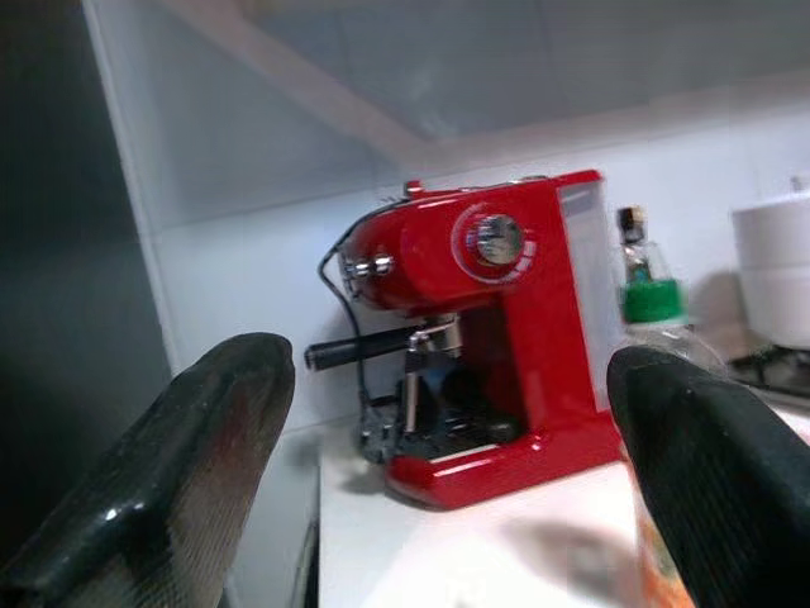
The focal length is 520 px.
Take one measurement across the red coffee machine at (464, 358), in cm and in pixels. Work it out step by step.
Actual span ~ 26.9 cm
Edge pixels: (453, 190), (474, 502)
Span in the image = sqrt((474 - 453)**2 + (502 - 190)**2) = 313 px
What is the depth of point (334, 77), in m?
0.66
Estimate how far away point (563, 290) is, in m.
0.46
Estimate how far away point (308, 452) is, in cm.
62.5
